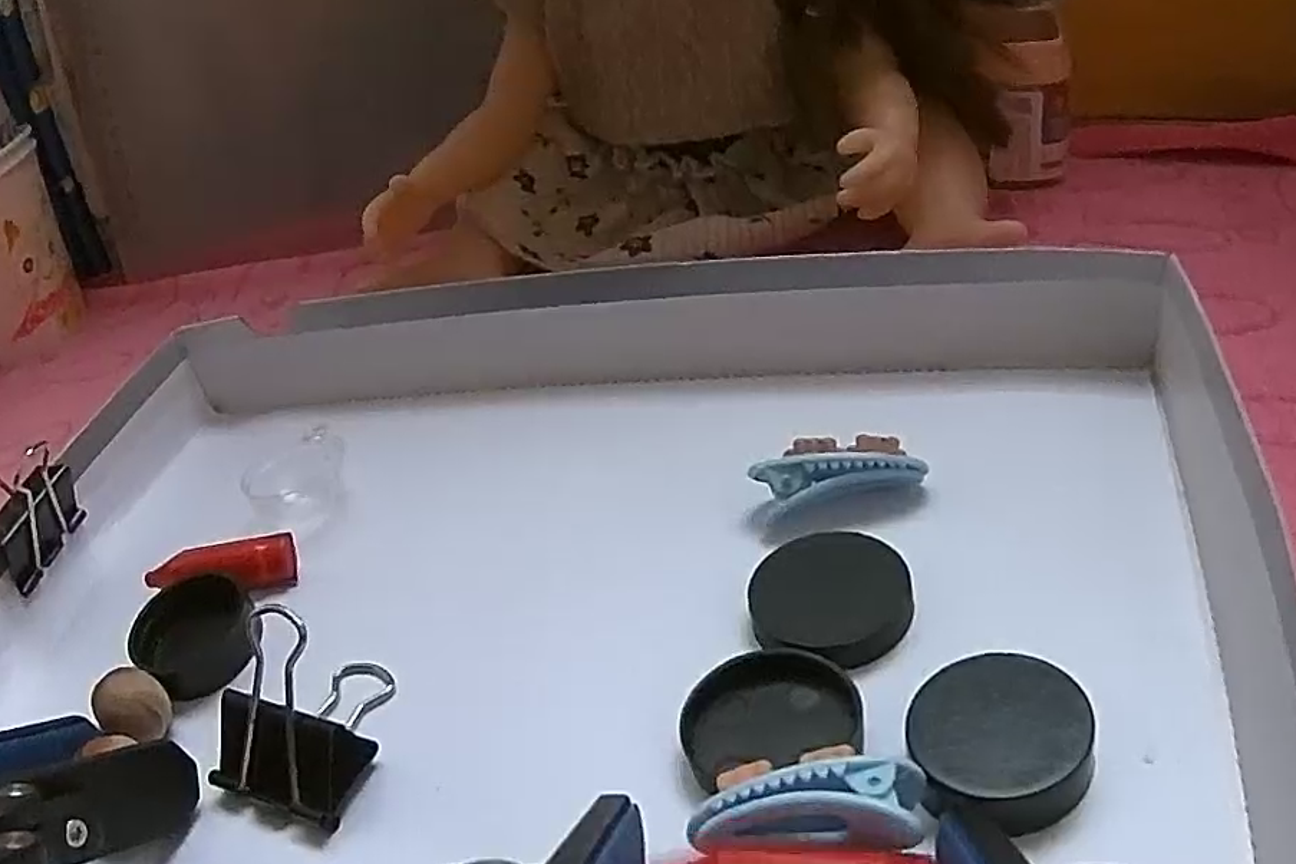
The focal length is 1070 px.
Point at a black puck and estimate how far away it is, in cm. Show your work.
Pixel: (828, 593)
Endpoints: (753, 575), (913, 616)
Span in pixels = sqrt((913 - 753)^2 + (616 - 575)^2) = 165 px
True span: about 3.5 cm
Depth = focal length * true span / span in pixels = 1070 * 3.5 / 165 = 22.7 cm
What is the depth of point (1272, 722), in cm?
16.4
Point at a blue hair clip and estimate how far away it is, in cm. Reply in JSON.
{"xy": [820, 801], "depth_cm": 16.8}
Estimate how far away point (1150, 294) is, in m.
0.252
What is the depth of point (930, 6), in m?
0.302
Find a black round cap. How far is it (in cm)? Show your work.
Pixel: (772, 703)
Endpoints: (680, 738), (854, 684)
Span in pixels = sqrt((854 - 680)^2 + (738 - 684)^2) = 182 px
True span: about 3.4 cm
Depth = focal length * true span / span in pixels = 1070 * 3.4 / 182 = 20.0 cm
